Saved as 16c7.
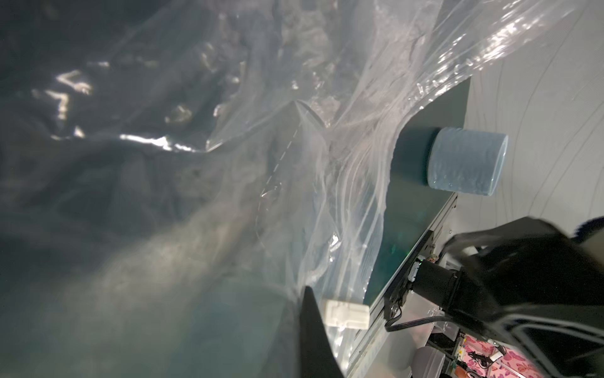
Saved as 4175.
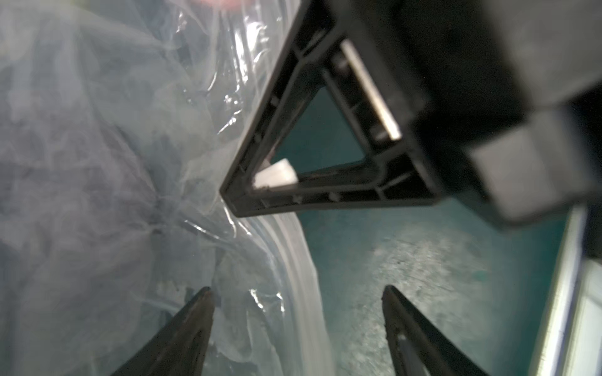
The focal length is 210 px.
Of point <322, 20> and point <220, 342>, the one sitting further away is point <220, 342>.
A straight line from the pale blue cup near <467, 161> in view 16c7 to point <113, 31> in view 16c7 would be 40.8 centimetres long.
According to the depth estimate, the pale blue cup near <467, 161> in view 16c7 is 32.4 centimetres from the camera.
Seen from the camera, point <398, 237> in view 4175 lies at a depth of 20.5 centimetres.
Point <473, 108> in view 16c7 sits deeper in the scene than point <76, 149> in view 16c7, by 42.4 centimetres.
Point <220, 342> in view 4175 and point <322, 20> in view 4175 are 22.9 centimetres apart.
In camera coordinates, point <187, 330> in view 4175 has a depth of 7.3 centimetres.
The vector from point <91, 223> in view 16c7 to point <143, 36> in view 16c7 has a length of 6.3 centimetres.
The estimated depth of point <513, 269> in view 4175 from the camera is 19.2 centimetres.
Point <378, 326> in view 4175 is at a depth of 18.6 centimetres.
